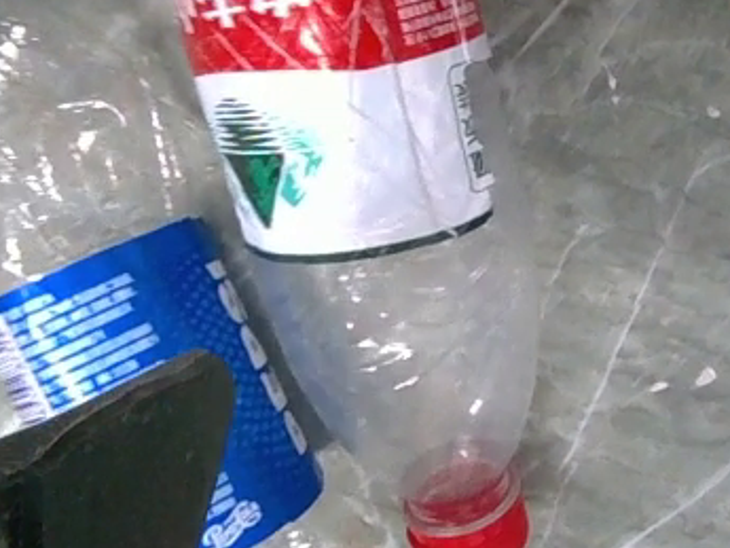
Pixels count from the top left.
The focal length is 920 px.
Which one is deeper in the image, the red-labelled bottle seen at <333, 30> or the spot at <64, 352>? The farther one is the spot at <64, 352>.
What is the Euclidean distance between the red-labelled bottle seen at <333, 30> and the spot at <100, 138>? Approximately 10.3 centimeters.
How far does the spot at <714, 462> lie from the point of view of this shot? Roughly 24.4 centimeters from the viewpoint.
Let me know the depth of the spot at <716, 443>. I'd say 24.2 centimeters.
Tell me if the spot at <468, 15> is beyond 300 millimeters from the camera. Nope.
